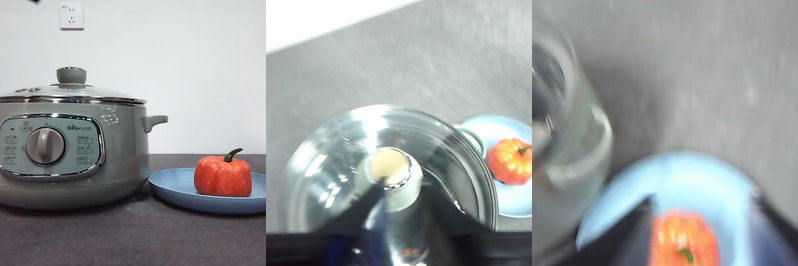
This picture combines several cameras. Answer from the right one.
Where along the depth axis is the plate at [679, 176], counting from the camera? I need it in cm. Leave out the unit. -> 43.7
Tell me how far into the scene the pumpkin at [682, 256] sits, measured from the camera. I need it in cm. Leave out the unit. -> 33.8
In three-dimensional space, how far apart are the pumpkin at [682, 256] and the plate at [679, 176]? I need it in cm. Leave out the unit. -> 11.5
